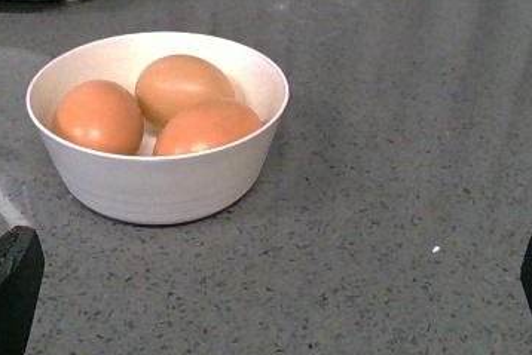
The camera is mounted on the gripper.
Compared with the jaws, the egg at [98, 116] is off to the left.
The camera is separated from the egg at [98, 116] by twenty-six centimetres.
